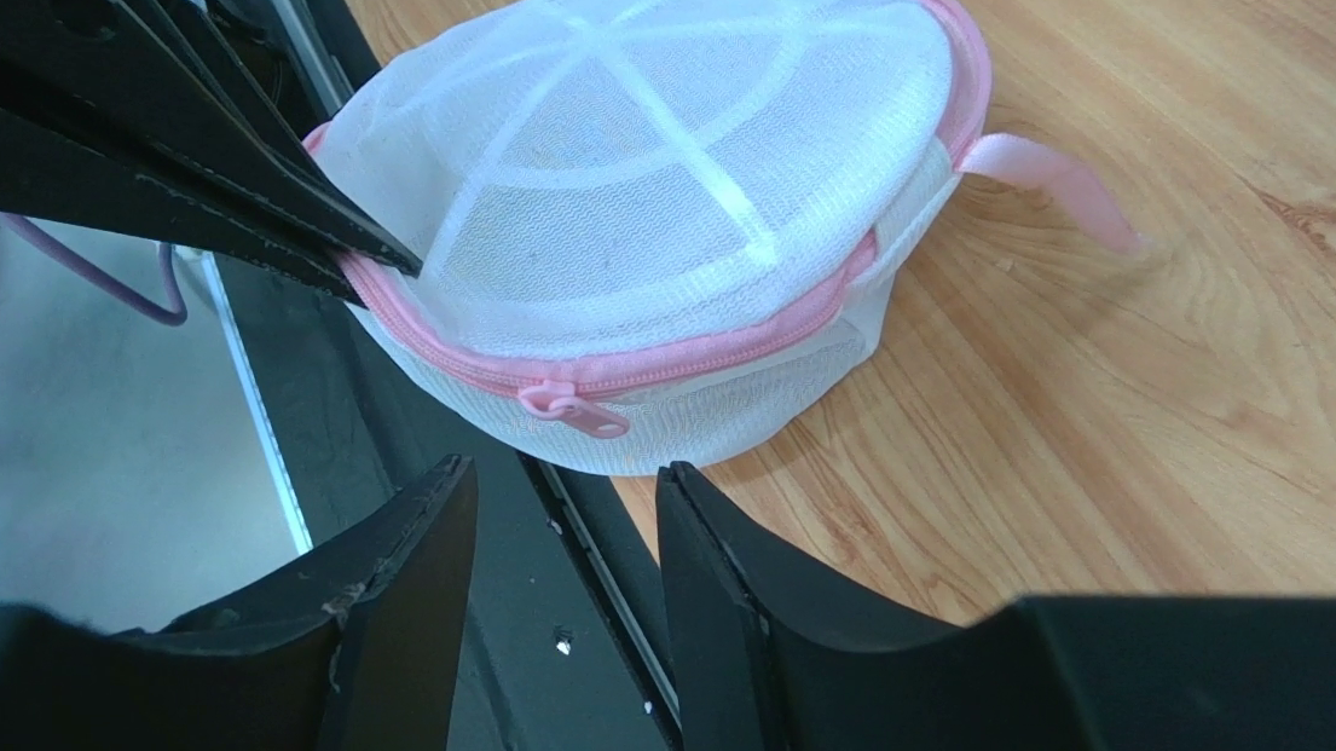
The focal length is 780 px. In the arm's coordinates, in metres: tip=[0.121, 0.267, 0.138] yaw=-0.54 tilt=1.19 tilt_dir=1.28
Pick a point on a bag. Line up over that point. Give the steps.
Bag: at (663, 157)
Going straight down, the gripper lands at: (768, 512)
Gap right in the picture ≈ 0.022 m (measured in the arm's xy plane; from this camera angle, the point appears left of the landing spot)
Gap up in the picture ≈ 0.060 m
Picture right, in the arm's axes = (cos(yaw), sin(yaw)) = (cos(-0.54), sin(-0.54)) = (0.858, -0.514)
Picture up, in the arm's axes = (-sin(yaw), cos(yaw)) = (0.514, 0.858)
Move = gap right × picture right + gap up × picture up = 0.022 × (0.858, -0.514) + 0.060 × (0.514, 0.858) = (0.050, 0.040) m
New position = tip + move = (0.121, 0.267) + (0.050, 0.040) = (0.171, 0.307) m
Distance to move = √(0.050² + 0.040²) = 0.064 m
Lined up before moving (within 0.02 m)? 0.064 ≥ 0.02, so no
